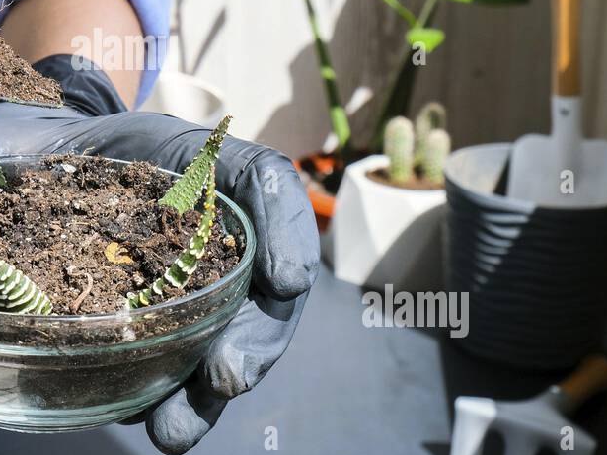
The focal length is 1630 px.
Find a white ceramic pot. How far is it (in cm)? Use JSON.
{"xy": [384, 230], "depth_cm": 105.3}
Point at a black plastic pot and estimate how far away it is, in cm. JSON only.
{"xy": [530, 265], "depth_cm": 92.6}
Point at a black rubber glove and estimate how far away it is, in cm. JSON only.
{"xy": [171, 152], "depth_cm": 66.6}
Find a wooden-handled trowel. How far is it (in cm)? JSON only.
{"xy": [568, 146], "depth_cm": 98.2}
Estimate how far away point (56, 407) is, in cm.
59.4
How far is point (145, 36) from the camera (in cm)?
80.7
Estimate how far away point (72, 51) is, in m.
0.762
